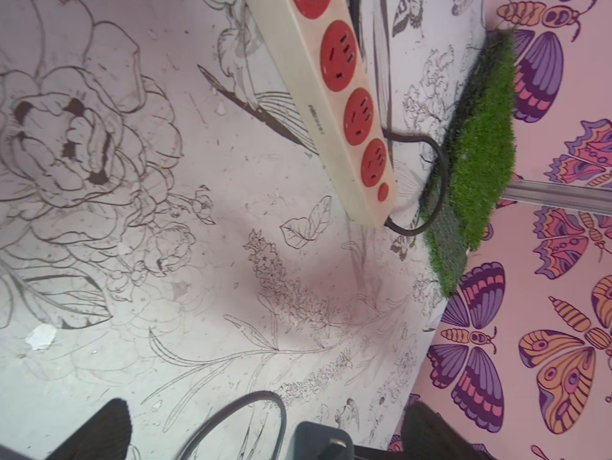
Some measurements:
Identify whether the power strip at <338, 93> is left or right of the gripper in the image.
right
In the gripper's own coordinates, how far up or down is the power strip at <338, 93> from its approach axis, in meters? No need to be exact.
up: 0.08 m
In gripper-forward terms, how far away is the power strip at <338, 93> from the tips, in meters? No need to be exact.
0.16 m
